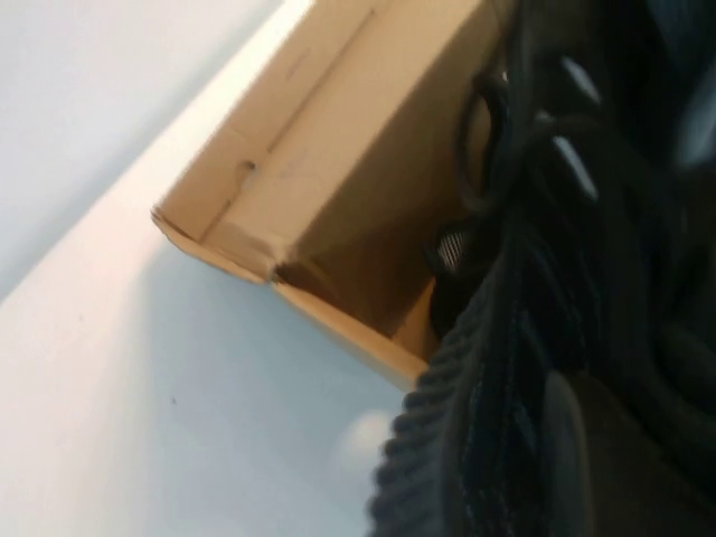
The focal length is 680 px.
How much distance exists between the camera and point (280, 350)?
1.531 feet

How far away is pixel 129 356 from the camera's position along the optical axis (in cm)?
52.6

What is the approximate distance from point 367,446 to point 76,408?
0.250 m

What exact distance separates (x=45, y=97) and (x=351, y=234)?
34.2cm

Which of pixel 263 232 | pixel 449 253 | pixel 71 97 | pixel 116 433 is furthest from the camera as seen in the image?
pixel 71 97

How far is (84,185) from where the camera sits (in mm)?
619

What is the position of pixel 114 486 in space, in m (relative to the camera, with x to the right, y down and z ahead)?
(-0.168, 0.142, 0.479)

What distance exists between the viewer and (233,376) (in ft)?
1.557

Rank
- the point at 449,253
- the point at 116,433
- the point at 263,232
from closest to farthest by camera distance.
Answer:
1. the point at 449,253
2. the point at 263,232
3. the point at 116,433

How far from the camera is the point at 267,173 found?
0.476 m

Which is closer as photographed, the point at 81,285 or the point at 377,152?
the point at 377,152

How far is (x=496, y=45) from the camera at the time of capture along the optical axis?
1.216 feet

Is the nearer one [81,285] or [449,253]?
[449,253]

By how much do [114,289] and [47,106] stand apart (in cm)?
15.8

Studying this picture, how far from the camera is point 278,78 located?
20.86 inches

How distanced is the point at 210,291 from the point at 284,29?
256mm

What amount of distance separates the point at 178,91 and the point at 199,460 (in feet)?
1.129

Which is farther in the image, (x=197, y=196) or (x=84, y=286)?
(x=84, y=286)

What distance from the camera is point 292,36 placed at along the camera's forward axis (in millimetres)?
530

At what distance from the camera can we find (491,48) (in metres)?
0.369

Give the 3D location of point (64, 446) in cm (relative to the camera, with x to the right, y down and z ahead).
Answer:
(-21.8, 12.3, 51.5)

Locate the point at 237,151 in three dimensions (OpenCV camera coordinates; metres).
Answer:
(-0.090, -0.103, 0.527)

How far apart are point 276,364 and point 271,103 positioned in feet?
0.681
